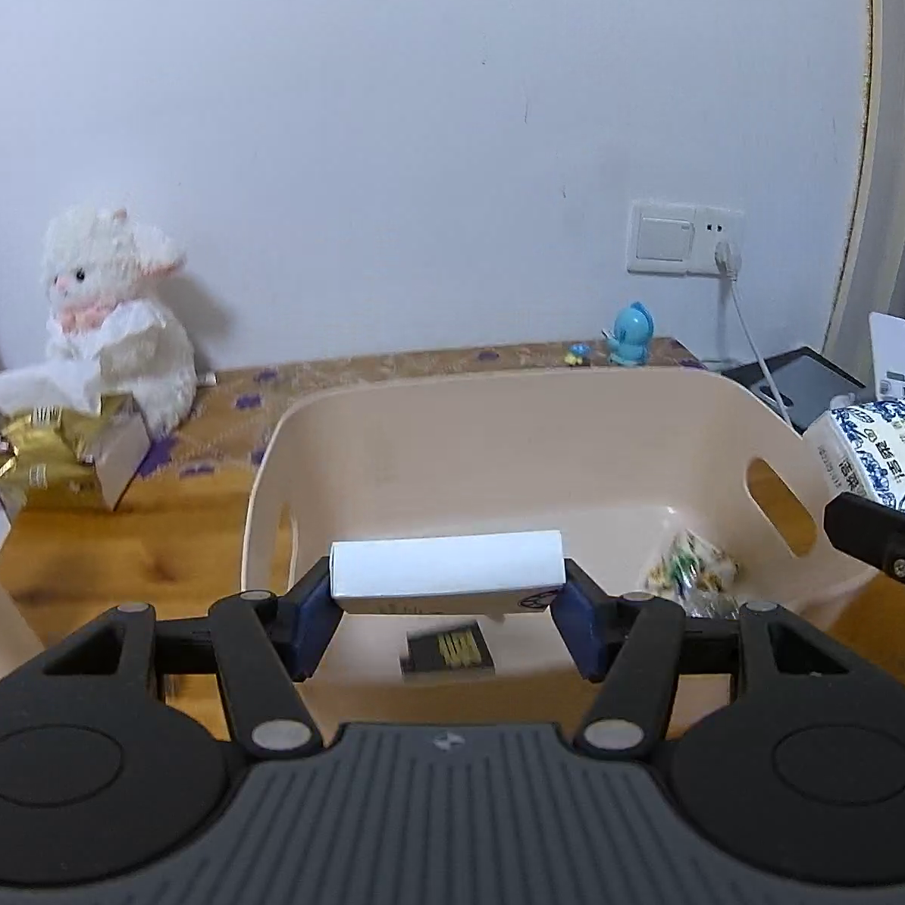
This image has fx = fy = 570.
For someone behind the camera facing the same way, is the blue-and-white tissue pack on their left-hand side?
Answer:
No
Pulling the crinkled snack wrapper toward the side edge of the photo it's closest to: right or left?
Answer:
Right
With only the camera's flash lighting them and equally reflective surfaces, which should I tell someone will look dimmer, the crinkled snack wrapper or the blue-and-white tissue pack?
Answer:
The crinkled snack wrapper
